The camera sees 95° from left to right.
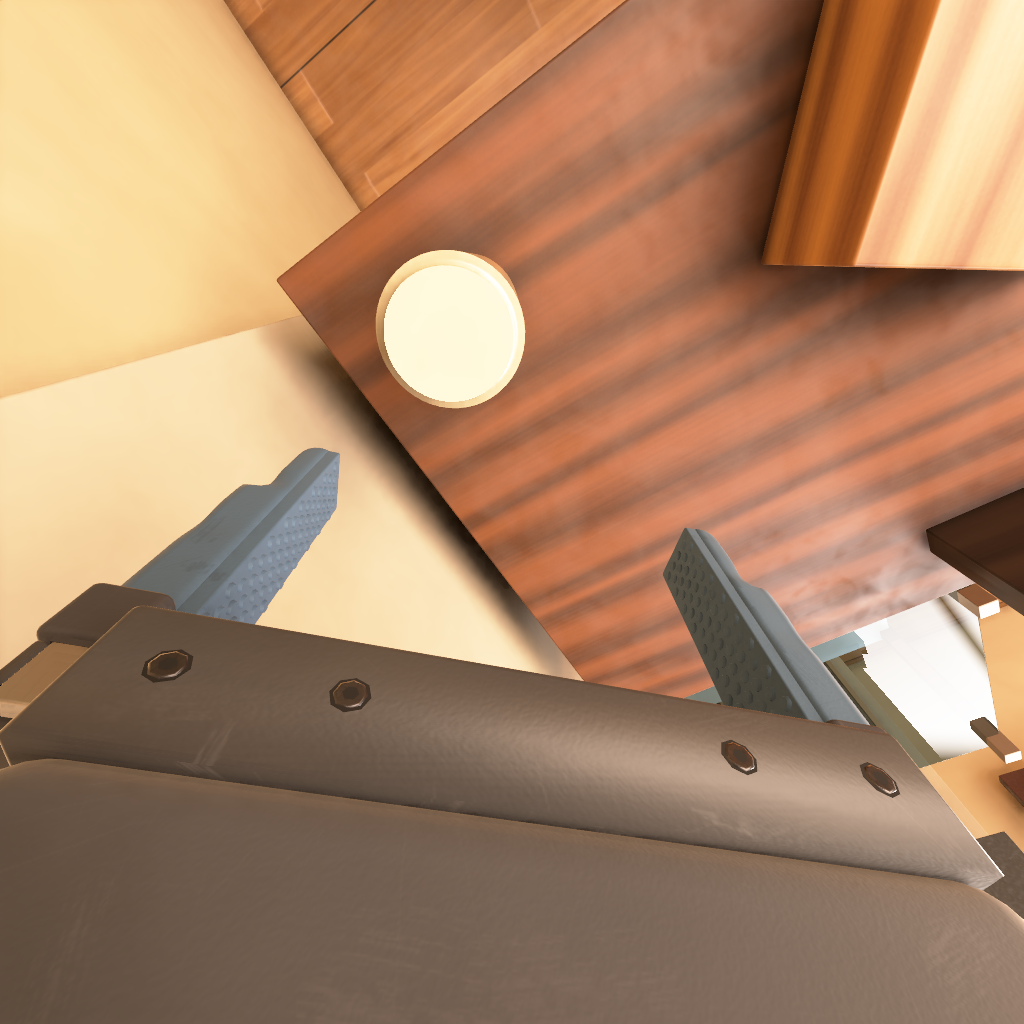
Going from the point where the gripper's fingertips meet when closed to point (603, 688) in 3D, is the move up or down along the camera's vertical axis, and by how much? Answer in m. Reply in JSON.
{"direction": "down", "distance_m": 0.023}

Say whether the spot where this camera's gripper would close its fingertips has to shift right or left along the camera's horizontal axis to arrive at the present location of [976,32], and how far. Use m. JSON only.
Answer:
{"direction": "right", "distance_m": 0.198}

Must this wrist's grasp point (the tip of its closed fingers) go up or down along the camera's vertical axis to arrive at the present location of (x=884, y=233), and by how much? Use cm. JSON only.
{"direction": "up", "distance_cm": 14.1}

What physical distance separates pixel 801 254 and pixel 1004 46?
0.100 metres

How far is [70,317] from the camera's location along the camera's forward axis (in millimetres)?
325

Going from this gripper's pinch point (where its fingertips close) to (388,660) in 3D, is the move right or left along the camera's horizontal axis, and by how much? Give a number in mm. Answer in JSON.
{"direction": "left", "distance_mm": 16}

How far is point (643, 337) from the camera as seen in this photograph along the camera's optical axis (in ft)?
1.157

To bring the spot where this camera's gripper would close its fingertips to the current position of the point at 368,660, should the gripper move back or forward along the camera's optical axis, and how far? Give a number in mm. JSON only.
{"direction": "back", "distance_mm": 92}

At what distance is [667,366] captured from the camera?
1.191 ft

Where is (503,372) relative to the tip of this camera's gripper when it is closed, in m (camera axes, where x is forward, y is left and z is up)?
(0.074, 0.004, 0.069)

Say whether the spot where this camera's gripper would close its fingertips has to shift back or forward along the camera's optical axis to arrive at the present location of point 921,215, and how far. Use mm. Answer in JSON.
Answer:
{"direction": "forward", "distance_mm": 79}

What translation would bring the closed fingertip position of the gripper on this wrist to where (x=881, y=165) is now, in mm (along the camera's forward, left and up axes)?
(71, -176, 167)

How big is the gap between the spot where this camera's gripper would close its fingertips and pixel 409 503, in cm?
33.3

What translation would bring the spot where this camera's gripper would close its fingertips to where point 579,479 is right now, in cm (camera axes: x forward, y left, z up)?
(25.5, -5.8, 3.0)

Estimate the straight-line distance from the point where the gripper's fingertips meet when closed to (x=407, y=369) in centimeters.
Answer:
11.3

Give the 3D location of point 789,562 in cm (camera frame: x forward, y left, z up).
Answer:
(45.2, -26.7, -4.9)

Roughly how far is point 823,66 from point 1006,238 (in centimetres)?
13.9

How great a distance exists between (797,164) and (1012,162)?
10.2cm

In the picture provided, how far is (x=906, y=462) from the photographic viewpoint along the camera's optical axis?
0.404 meters

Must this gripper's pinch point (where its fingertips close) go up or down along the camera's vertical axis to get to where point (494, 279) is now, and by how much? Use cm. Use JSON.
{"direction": "up", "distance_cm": 10.9}
